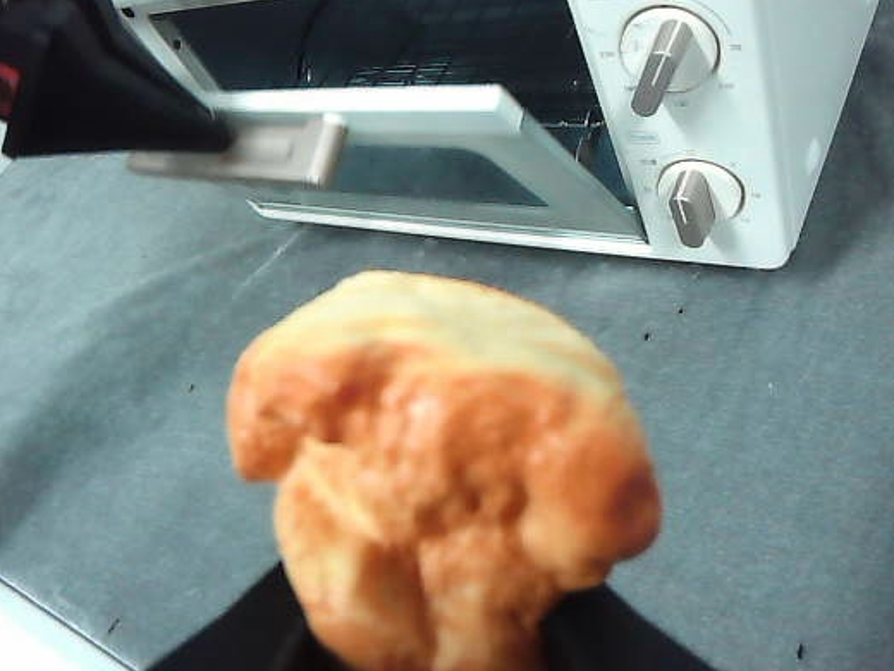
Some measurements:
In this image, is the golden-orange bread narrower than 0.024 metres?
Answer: no
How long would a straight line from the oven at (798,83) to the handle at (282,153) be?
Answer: 0.223 metres
